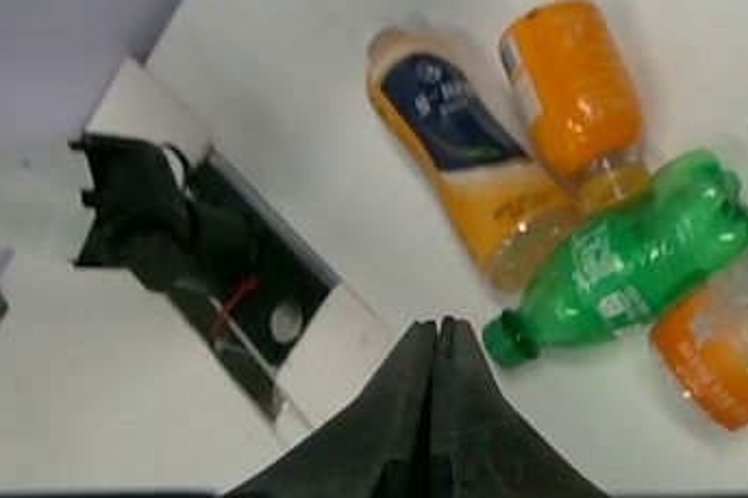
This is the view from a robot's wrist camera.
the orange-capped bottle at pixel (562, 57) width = 59 millimetres.
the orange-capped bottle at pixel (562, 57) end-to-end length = 114 millimetres.
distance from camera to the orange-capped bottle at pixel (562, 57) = 455 millimetres.
